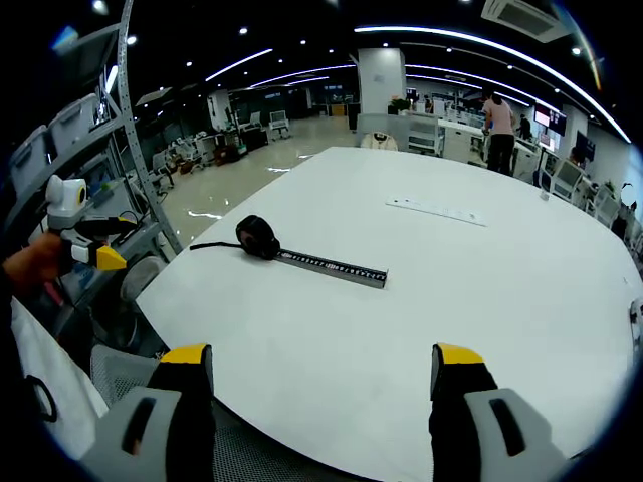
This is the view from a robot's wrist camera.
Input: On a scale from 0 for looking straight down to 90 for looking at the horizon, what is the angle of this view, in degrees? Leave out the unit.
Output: 52
